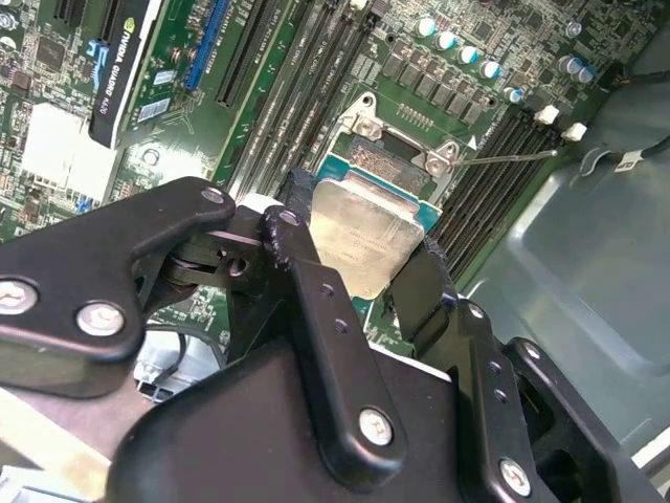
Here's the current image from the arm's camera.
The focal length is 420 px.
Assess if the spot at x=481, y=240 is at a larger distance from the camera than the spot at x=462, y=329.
yes
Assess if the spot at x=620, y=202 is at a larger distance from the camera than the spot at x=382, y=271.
yes
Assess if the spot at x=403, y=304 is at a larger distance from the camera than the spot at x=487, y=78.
no
